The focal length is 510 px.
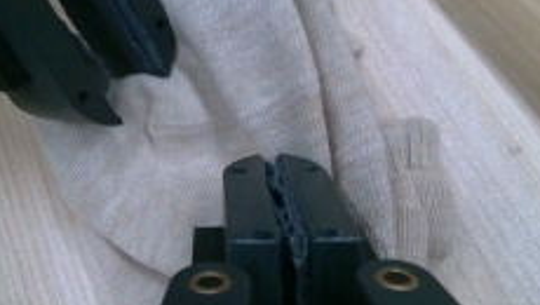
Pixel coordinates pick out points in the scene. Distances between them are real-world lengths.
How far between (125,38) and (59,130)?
3.1 cm

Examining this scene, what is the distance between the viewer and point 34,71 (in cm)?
9.5

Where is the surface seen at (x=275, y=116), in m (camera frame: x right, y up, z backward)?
(0.001, 0.007, -0.105)

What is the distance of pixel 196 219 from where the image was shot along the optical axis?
0.11 meters

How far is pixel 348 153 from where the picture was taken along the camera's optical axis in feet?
0.32

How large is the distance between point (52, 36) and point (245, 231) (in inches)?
2.19

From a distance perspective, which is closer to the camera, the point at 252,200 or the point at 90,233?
the point at 252,200

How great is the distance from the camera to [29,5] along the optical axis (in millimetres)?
89

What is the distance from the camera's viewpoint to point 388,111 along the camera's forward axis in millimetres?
135

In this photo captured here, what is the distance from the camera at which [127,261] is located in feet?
0.40

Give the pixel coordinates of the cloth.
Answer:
(259,57)

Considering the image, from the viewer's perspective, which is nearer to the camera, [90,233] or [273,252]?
[273,252]

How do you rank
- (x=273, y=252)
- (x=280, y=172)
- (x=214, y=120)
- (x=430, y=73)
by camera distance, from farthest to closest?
(x=430, y=73), (x=214, y=120), (x=280, y=172), (x=273, y=252)

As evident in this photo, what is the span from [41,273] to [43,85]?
2.12 inches

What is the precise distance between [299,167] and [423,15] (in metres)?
0.08

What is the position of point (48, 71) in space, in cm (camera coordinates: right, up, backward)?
(-4.2, 1.5, -9.4)

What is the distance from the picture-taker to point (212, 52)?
119 mm

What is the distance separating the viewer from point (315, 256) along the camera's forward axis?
65mm
